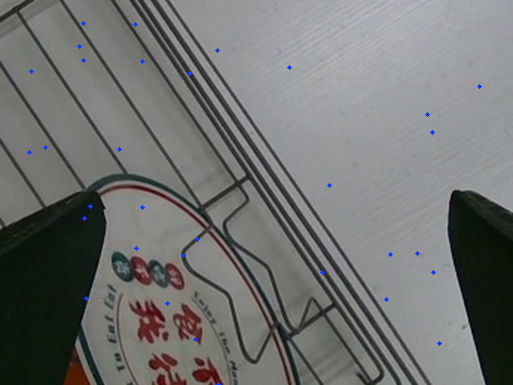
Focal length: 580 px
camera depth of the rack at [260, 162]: 43.2 cm
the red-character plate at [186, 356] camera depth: 33.6 cm
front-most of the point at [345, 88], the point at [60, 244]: The point at [60, 244]
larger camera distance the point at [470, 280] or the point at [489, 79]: The point at [489, 79]
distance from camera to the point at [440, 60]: 42.6 cm
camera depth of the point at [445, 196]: 43.2 cm
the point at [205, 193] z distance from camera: 43.4 cm
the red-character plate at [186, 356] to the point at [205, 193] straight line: 13.3 cm
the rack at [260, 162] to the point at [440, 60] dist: 15.7 cm
